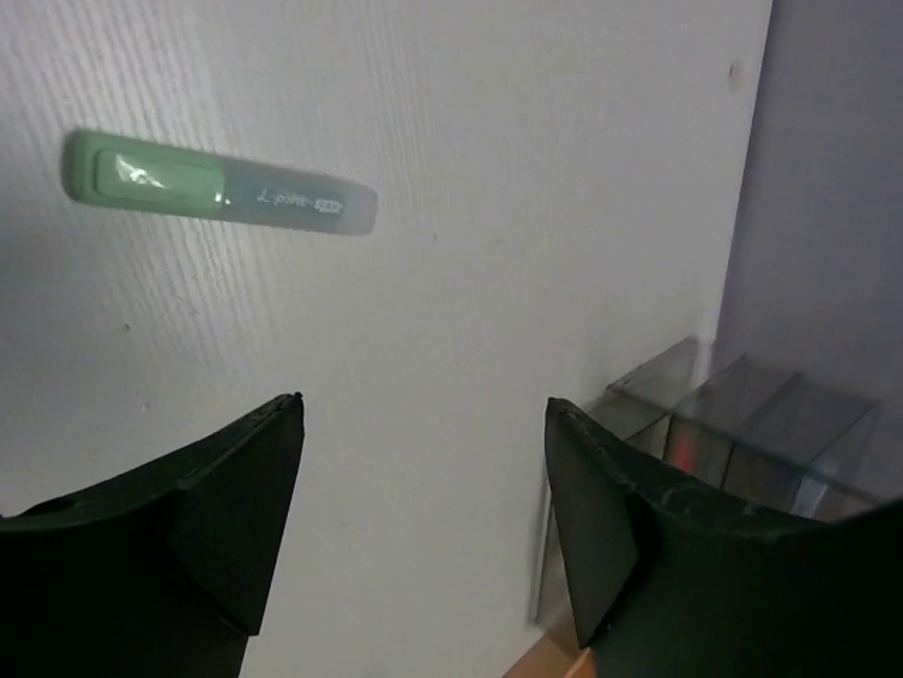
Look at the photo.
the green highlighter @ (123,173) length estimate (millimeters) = 117
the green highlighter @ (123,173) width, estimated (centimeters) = 2.2
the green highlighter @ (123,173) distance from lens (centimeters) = 17.6
